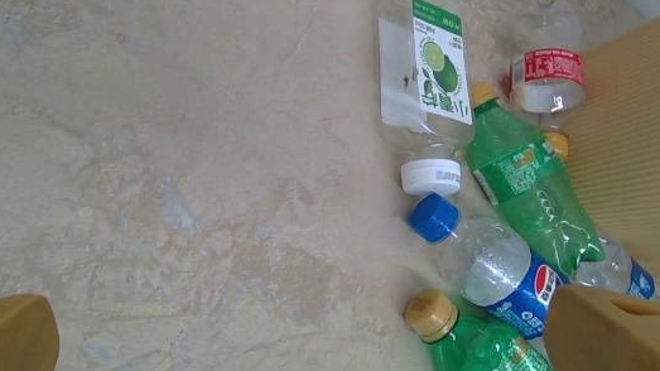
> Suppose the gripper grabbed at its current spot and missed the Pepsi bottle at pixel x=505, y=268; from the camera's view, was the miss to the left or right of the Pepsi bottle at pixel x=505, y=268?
Left.
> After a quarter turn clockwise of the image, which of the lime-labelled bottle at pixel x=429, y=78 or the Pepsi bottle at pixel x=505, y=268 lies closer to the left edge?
The Pepsi bottle.
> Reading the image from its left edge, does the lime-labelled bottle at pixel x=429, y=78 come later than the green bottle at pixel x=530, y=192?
No.
